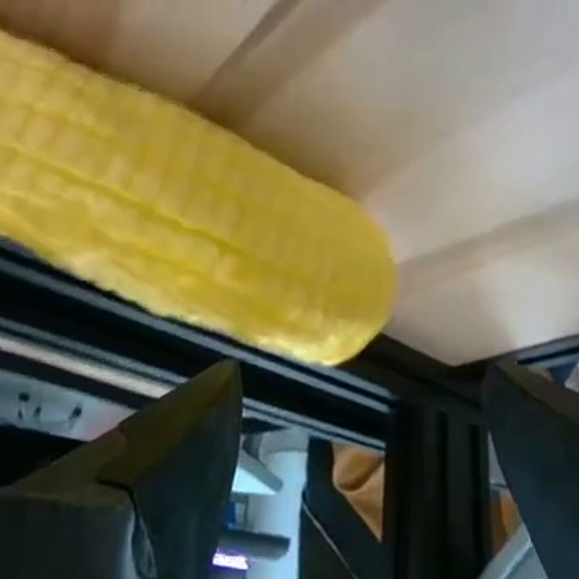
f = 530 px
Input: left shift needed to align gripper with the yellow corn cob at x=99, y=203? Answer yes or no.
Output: Yes
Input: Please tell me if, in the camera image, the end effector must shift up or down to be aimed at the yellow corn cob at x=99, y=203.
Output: Go up to aim at the yellow corn cob at x=99, y=203.
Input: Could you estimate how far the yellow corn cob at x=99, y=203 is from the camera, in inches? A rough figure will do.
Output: Its depth is about 3 inches.
